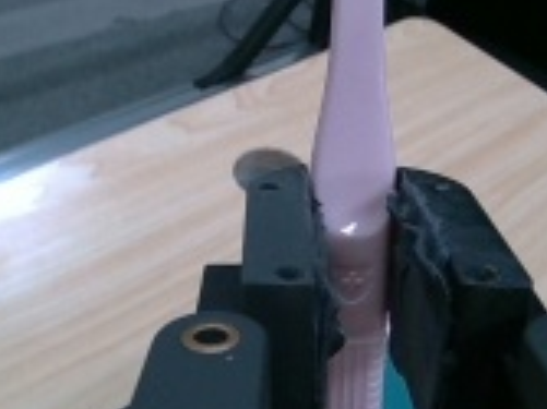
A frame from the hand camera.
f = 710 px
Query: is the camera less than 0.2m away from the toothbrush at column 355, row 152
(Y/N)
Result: Y
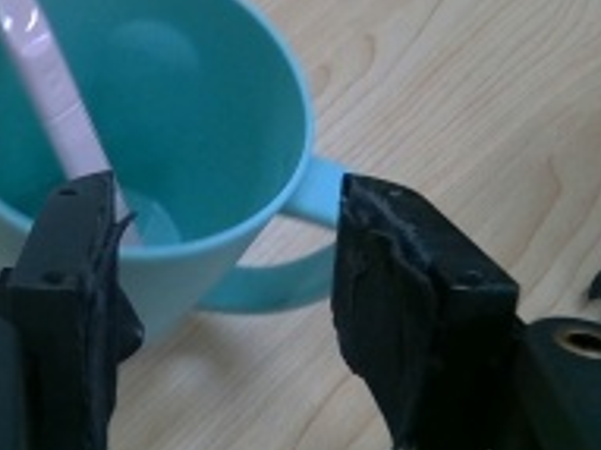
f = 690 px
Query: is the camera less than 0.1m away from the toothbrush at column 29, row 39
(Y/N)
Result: N
